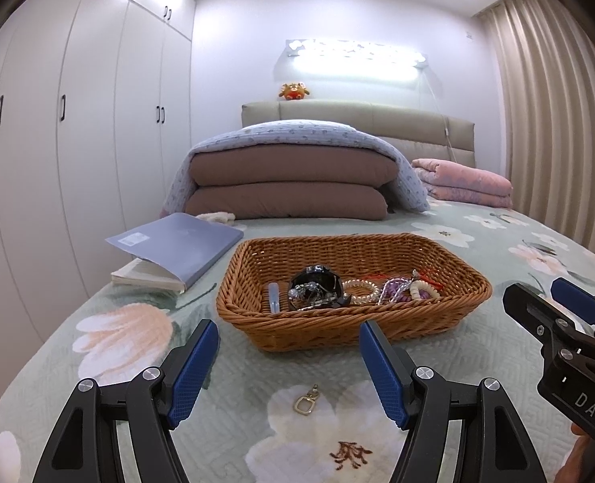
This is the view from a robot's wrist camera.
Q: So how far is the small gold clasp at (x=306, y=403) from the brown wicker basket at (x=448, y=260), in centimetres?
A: 25.1 centimetres.
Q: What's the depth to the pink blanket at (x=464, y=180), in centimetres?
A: 112.9 centimetres.
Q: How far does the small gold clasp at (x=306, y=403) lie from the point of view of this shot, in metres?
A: 0.170 metres.
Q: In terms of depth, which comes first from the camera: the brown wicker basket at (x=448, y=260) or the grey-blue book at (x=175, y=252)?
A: The brown wicker basket.
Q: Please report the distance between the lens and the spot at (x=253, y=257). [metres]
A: 0.337 metres.
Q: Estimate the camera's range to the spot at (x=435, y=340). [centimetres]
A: 22.7 centimetres.
